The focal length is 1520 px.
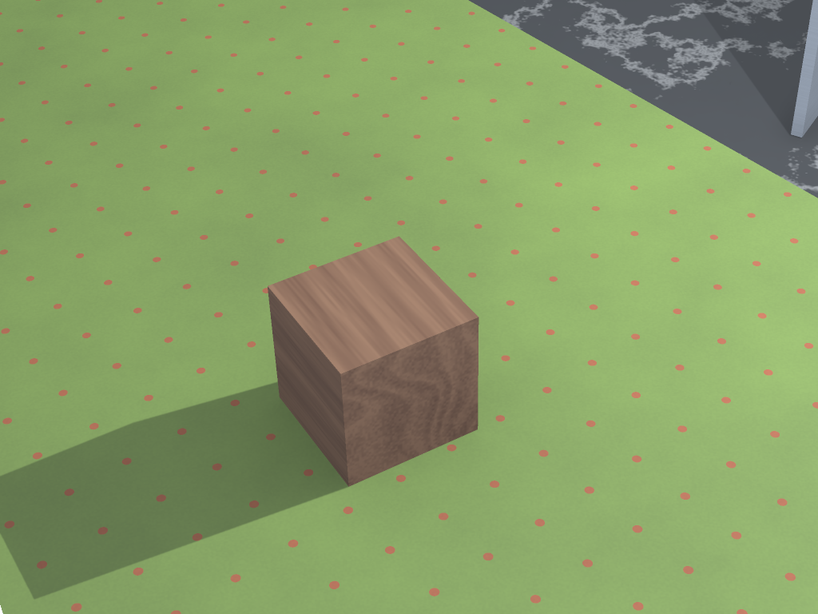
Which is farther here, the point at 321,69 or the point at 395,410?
the point at 321,69

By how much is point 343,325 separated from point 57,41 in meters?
0.24

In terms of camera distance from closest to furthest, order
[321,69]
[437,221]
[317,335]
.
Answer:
[317,335] → [437,221] → [321,69]

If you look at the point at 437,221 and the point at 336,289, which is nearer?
the point at 336,289

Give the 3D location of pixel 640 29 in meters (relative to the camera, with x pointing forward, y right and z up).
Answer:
(2.037, 0.311, 0.373)

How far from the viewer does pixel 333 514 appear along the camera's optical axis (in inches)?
14.71

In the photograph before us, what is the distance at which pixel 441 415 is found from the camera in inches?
15.12

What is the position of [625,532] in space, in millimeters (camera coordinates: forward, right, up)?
(367, 52, -55)

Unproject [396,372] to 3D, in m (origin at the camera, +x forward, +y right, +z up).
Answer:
(0.366, -0.003, -0.016)

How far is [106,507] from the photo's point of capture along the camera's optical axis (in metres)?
0.38

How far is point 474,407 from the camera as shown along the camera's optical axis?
38.9 cm

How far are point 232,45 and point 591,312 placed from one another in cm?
19.1

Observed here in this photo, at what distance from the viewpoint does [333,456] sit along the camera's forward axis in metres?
0.38

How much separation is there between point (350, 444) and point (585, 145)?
166mm

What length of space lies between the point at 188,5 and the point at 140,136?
8.8cm

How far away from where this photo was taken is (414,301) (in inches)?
14.78

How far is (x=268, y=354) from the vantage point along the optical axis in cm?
41.9

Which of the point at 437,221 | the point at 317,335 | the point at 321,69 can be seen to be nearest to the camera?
the point at 317,335

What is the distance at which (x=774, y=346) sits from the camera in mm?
417

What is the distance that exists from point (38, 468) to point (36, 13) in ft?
0.79

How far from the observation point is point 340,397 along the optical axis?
362 mm

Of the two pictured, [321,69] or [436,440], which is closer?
[436,440]

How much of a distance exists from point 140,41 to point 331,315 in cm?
22.0
